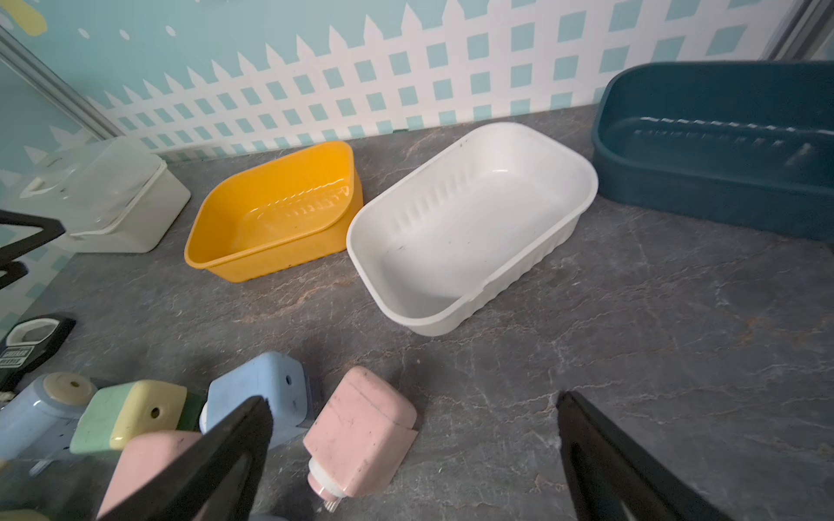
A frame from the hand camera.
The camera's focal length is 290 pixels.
> Find the gripper displacement, left-right and up-down in the camera view, that aligns it with the pink sharpener at (360, 436).
[1] 3.6 centimeters left; 10.9 centimeters up
[2] 3.6 centimeters left; 10.9 centimeters down
[3] 3.6 centimeters right; 10.9 centimeters down
[4] 3.6 centimeters right; 10.9 centimeters up
2
> Depth estimate for the pink sharpener at (360, 436), please.
[1] 20.2 centimeters
[2] 39.6 centimeters
[3] 10.3 centimeters
[4] 5.3 centimeters
1
